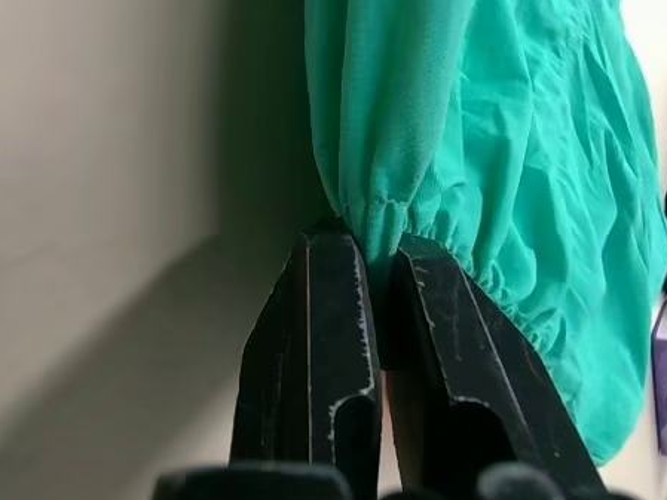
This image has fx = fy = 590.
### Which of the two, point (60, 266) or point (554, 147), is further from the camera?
Point (554, 147)

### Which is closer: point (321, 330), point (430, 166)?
Point (321, 330)

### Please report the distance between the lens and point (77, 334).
About 9.0 cm

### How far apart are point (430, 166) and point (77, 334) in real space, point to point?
About 6.1 cm

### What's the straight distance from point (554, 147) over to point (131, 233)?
About 11.4 cm

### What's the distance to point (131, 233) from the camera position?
About 9.5 cm

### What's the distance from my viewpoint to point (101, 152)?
About 9.0 cm

